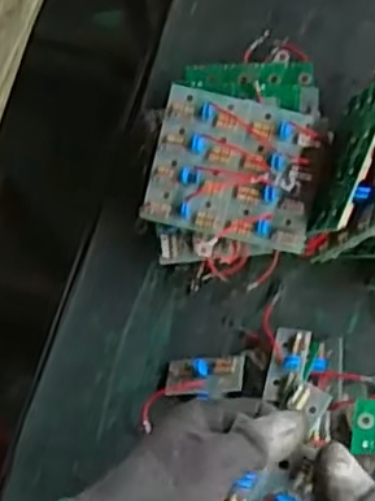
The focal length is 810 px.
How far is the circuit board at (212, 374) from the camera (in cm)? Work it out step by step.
Edge pixels: (165, 380), (243, 374)
Real size ≈ 6.5 cm
Size in the image = √((243 − 165)² + (380 − 374)²) = 78 px
Depth = focal length × real size / size in the image = 810 × 6.5 / 78 = 67.5 cm
